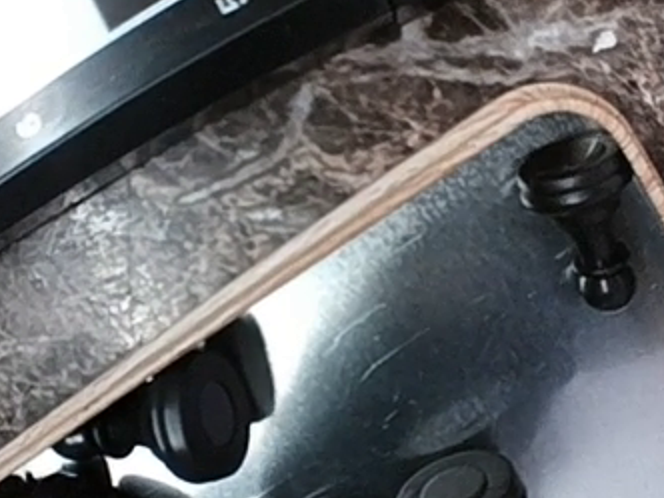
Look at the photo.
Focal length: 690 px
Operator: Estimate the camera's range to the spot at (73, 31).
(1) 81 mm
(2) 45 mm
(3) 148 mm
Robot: (1)
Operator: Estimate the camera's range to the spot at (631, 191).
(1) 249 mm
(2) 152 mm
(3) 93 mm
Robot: (3)
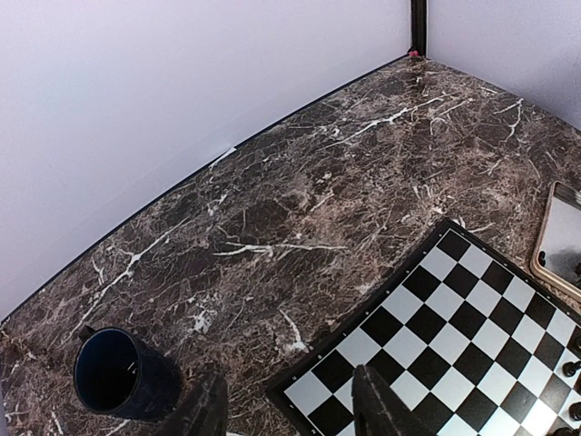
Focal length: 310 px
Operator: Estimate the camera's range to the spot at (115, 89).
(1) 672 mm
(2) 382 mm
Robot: (2)
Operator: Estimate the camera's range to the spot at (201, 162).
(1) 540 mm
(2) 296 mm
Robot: (1)
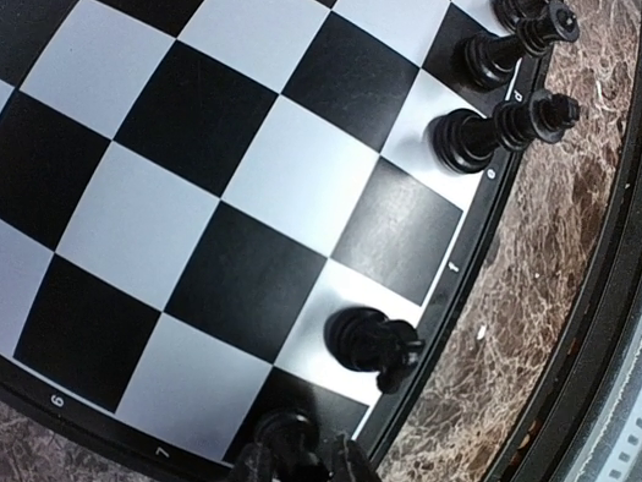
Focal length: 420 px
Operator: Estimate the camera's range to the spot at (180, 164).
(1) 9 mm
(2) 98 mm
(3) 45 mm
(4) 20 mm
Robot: (2)
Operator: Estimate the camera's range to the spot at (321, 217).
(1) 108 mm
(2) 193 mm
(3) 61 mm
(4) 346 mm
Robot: (1)
